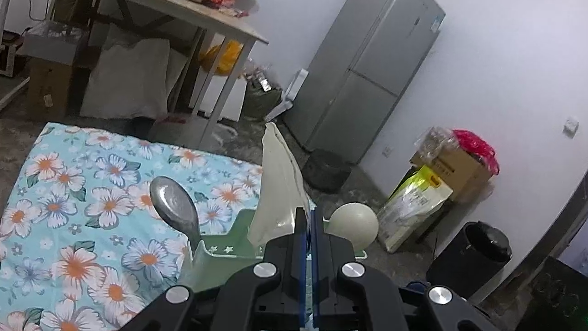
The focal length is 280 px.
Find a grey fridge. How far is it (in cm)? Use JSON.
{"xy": [384, 29], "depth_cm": 189.8}
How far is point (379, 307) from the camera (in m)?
0.061
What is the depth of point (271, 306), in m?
0.068
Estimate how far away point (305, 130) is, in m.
2.279
